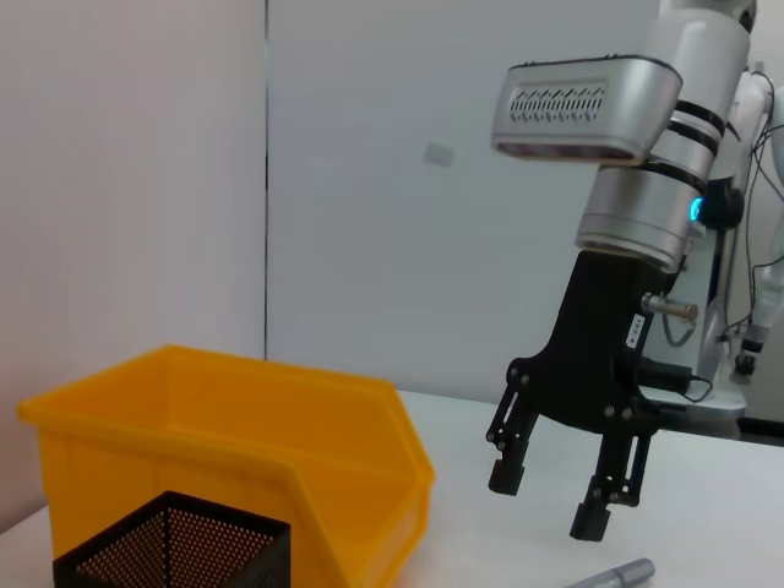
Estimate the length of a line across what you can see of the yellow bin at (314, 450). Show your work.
True size ≈ 23.9 cm
Opposite edges: (39, 442), (429, 491)
Size in pixels = √((429 - 39)² + (491 - 442)²) = 393 px
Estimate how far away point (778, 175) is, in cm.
210.8
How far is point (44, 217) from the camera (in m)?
0.542
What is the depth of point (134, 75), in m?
0.615
